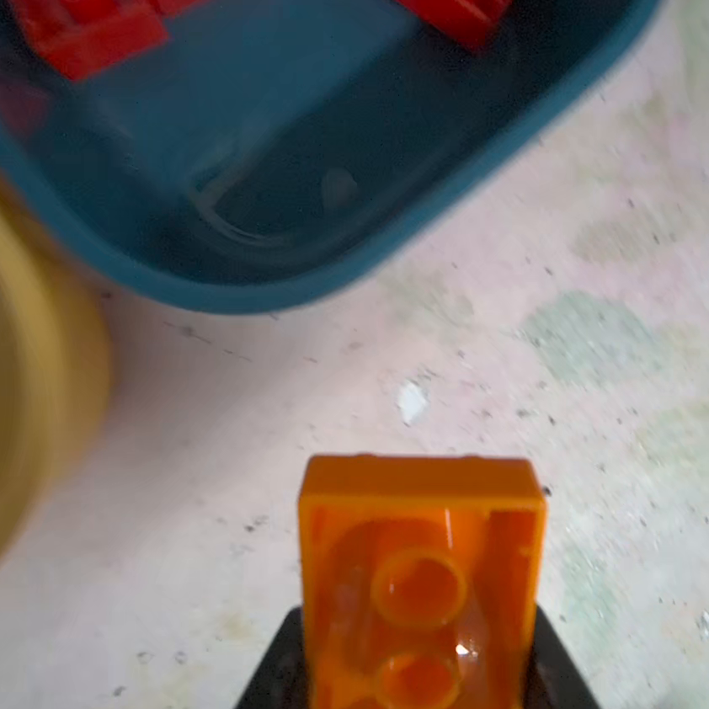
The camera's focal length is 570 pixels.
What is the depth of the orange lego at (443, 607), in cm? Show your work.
True span ≈ 2.8 cm
Edges: (303, 607), (535, 607)
Apparent span = 535 − 303 = 232 px
Depth = focal length × true span ÷ apparent span = 570 × 2.8 ÷ 232 = 6.9 cm
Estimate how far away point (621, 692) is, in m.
0.192
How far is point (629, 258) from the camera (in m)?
0.197
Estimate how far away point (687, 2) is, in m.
0.203
